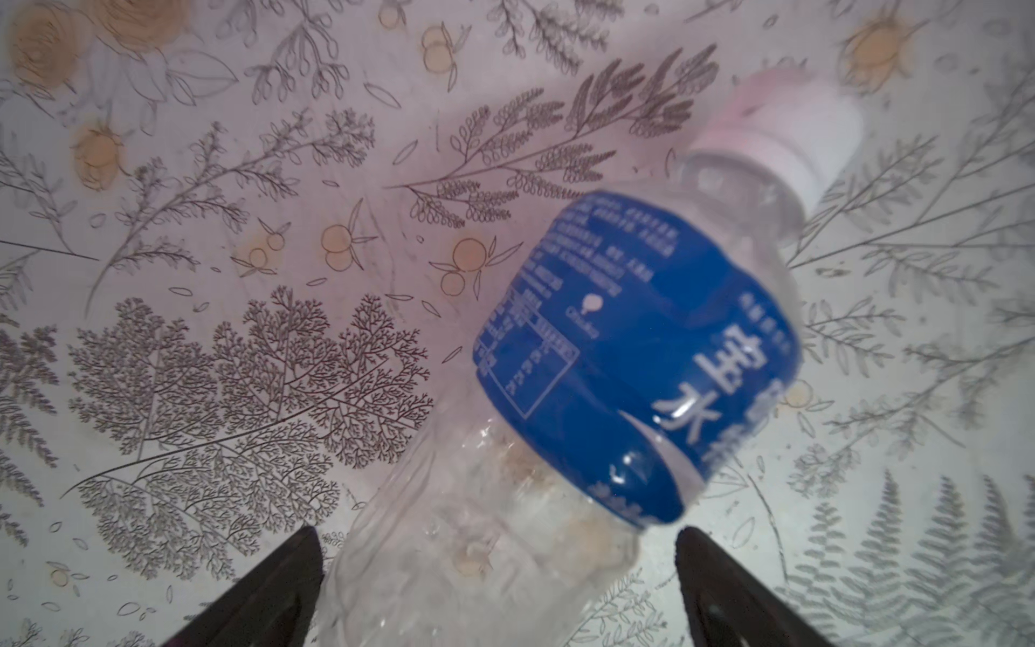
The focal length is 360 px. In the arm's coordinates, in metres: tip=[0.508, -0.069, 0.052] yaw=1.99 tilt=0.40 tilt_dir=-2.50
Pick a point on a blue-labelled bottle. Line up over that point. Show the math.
Blue-labelled bottle: at (637, 344)
Going straight down, the gripper lands at: (509, 479)
Error right in the picture ≈ 0.026 m
Error up in the picture ≈ 0.053 m
Picture right, in the arm's axes = (cos(yaw), sin(yaw)) = (cos(1.99), sin(1.99)) = (-0.407, 0.913)
Picture up, in the arm's axes = (-sin(yaw), cos(yaw)) = (-0.913, -0.407)
Move = error right · picture right + error up · picture up = 0.026 · (-0.407, 0.913) + 0.053 · (-0.913, -0.407) = (-0.059, 0.002) m
Goal = tip + move = (0.508, -0.069) + (-0.059, 0.002) = (0.449, -0.067) m
Length of the move = √((-0.059)² + 0.002²) = 0.059 m
Lined up to begin with (within 0.02 m)? 0.059 ≥ 0.02, so no
